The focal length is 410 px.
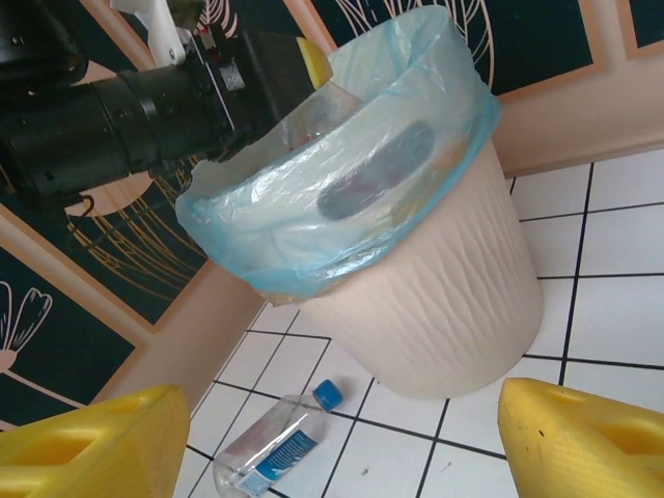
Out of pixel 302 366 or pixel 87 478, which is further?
pixel 302 366

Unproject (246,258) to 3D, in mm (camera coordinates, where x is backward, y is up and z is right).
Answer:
(-292, -4, -61)

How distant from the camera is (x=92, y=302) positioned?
24.52 inches

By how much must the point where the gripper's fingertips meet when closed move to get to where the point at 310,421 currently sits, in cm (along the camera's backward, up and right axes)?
(-36.5, -15.4, -2.6)

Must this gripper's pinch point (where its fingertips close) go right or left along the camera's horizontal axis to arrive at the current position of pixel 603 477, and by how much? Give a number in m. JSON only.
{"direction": "right", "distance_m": 0.037}

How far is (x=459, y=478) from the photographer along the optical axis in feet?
1.153

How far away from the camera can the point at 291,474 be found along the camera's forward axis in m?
0.453

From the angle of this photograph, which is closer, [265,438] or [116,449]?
[116,449]

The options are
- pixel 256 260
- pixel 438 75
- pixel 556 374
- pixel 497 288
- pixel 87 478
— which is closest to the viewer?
pixel 87 478

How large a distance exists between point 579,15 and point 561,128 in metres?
0.144

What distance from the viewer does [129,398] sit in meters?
0.083

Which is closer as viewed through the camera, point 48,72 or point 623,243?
point 48,72

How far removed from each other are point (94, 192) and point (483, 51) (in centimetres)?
60.4

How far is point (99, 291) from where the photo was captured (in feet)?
2.068

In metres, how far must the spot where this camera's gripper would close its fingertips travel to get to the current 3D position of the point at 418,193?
0.190

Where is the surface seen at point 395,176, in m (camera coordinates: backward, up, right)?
(-0.250, 0.047, 0.039)

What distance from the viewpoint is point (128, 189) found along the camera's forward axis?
26.57 inches

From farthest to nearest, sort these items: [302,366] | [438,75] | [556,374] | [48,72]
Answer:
[302,366] → [556,374] → [438,75] → [48,72]

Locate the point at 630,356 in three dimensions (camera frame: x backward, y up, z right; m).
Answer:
(-0.345, -0.088, 0.254)

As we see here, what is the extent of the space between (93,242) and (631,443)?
2.303ft

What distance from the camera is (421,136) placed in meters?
0.248

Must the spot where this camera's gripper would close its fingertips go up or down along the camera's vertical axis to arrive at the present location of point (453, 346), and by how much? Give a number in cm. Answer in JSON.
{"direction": "down", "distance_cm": 4.5}

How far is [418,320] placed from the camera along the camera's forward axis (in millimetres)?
326

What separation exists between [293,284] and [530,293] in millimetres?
229

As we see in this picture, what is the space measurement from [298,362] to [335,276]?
0.331 metres

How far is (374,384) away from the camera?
0.477 meters

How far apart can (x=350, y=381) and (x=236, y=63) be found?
384mm
